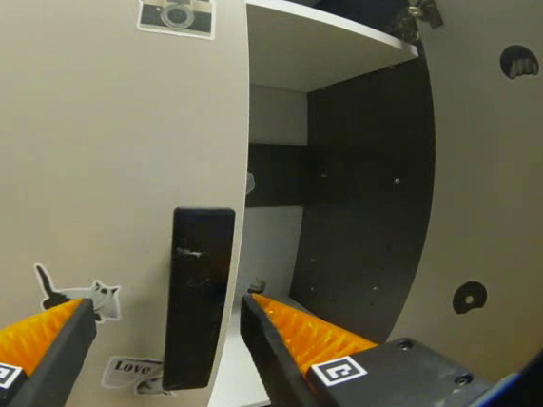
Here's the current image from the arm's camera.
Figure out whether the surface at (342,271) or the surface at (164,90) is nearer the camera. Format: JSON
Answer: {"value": "surface at (164,90)"}
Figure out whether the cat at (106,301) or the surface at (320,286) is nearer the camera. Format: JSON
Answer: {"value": "cat at (106,301)"}
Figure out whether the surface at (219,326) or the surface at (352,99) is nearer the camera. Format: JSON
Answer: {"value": "surface at (219,326)"}
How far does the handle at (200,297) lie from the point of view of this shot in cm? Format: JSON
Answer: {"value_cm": 14.7}
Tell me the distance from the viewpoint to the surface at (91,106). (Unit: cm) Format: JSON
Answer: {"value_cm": 13.3}
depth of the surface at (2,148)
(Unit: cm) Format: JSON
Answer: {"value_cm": 11.2}
